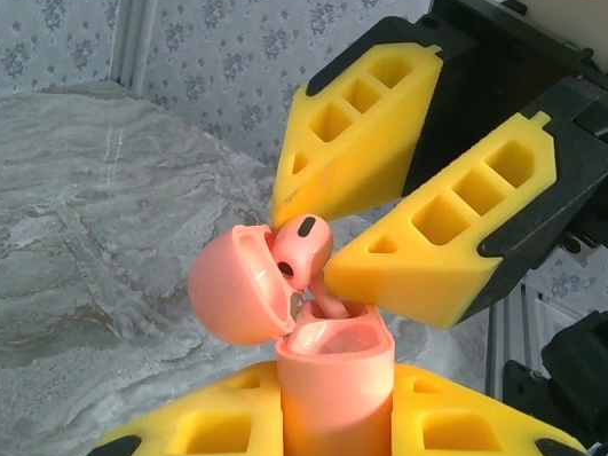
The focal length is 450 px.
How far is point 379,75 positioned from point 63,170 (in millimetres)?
508

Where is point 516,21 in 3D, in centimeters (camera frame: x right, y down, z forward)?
(5.7, -5.6, 11.7)

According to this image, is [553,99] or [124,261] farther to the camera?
[124,261]

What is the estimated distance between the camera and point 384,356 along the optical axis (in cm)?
7.2

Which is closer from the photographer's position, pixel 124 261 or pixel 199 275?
pixel 199 275

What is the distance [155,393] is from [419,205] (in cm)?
31.9

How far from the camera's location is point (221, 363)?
392 millimetres

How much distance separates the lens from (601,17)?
118mm

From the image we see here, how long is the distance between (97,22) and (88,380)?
603 mm

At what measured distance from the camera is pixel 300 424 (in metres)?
0.071

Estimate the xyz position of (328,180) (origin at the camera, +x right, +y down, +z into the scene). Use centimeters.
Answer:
(0.6, -1.1, 10.6)

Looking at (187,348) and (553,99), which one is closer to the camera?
(553,99)

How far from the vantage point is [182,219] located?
1.756ft

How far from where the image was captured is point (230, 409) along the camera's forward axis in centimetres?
7.3

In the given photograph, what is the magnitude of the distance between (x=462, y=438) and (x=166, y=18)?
32.96 inches

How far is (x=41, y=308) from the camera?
14.63 inches

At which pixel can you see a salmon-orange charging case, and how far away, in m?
[336,429], 0.070 m

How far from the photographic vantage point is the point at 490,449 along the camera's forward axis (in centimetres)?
6.4
